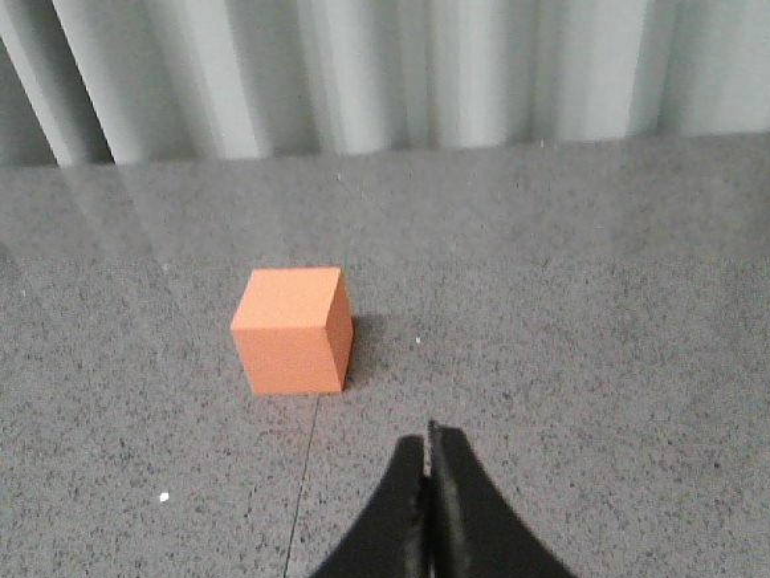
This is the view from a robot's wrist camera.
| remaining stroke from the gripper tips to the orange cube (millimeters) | 271 |
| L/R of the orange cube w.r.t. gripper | left |
